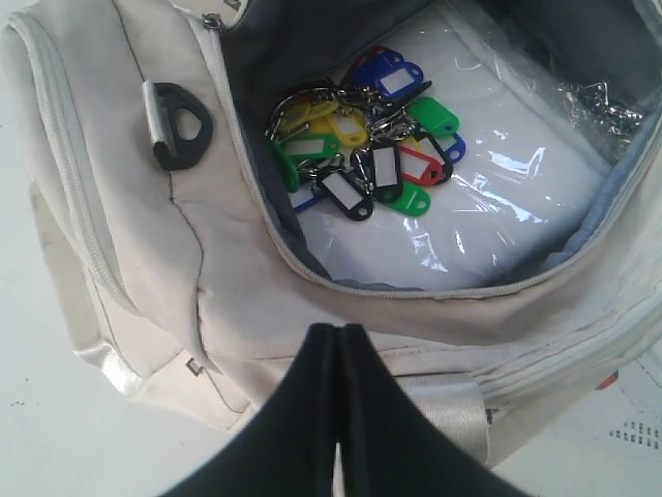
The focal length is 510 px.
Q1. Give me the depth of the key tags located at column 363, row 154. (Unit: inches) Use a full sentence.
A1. The distance between the lens and the key tags located at column 363, row 154 is 15.4 in.

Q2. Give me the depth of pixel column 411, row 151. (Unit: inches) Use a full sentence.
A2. The distance between the lens and pixel column 411, row 151 is 15.2 in.

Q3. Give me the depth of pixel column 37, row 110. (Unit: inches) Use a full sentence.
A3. The distance between the lens and pixel column 37, row 110 is 7.3 in.

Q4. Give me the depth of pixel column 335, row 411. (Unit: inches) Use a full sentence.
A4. The distance between the lens and pixel column 335, row 411 is 3.6 in.

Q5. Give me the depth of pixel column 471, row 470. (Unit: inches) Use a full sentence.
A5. The distance between the lens and pixel column 471, row 470 is 2.5 in.

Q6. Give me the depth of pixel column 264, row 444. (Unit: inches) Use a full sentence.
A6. The distance between the lens and pixel column 264, row 444 is 2.8 in.

